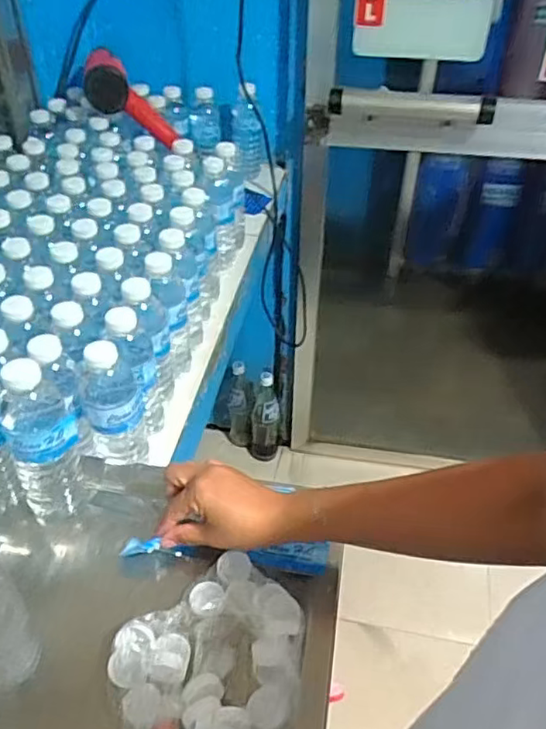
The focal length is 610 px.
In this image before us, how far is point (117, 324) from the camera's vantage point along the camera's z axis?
62.6 cm

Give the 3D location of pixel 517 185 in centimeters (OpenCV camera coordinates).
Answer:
(80.5, -58.4, 206.9)

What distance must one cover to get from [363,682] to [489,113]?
1.228 metres

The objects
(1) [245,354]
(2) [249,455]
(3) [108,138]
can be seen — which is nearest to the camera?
(3) [108,138]

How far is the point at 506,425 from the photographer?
2.129 metres

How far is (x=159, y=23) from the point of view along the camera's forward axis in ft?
3.725

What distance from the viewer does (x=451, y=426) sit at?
2.098 m

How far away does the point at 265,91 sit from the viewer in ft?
4.004

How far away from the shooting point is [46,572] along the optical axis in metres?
0.574

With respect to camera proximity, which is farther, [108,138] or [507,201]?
[507,201]

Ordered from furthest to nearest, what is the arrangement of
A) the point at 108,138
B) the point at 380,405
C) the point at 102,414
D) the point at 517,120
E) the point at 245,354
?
the point at 380,405 > the point at 245,354 > the point at 517,120 > the point at 108,138 > the point at 102,414

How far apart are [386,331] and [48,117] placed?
4.440 feet

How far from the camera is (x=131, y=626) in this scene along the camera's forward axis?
0.489 meters

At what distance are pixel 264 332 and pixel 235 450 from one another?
1.337 feet

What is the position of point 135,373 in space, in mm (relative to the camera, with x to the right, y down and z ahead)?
(-146, 11, 640)

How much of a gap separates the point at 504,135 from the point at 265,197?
450 mm

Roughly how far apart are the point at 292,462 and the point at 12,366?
1.356 metres

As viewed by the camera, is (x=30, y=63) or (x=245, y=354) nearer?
(x=30, y=63)

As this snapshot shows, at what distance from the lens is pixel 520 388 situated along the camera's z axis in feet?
7.047

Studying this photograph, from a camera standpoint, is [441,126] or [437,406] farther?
[437,406]

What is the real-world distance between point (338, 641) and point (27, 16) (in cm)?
140.7

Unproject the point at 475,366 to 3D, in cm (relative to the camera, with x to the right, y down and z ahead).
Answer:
(71.3, 1.0, 215.9)

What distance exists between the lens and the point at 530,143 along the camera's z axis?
1.169 m
